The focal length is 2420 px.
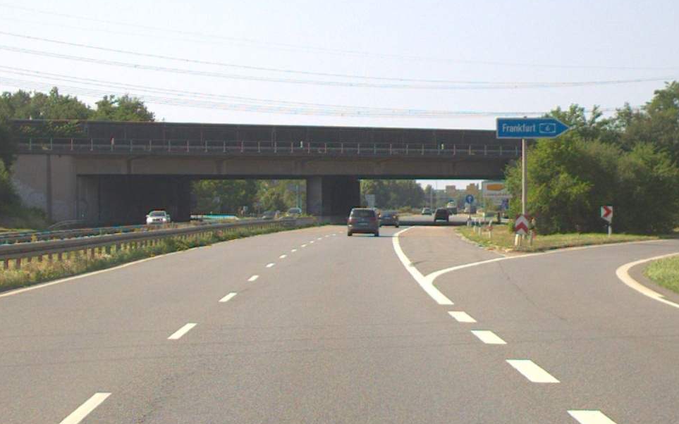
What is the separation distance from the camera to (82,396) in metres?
19.1

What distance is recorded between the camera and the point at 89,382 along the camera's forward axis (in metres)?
20.8

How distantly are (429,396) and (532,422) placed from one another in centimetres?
229

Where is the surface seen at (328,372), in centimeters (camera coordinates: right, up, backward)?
(-11, -148, -2241)

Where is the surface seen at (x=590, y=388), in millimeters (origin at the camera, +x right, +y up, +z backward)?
(2178, -1524, -20943)

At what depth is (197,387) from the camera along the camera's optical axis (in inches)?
796

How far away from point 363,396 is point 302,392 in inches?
29.2

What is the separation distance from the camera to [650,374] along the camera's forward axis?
76.7ft

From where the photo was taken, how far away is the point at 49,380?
20832mm

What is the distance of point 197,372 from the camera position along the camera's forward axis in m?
22.1

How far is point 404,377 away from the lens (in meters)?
22.3

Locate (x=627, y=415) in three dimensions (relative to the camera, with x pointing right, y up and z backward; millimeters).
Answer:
(2205, -1547, -18513)

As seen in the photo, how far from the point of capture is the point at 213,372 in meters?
22.1

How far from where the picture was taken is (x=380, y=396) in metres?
19.7

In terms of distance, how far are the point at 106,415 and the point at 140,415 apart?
26 cm
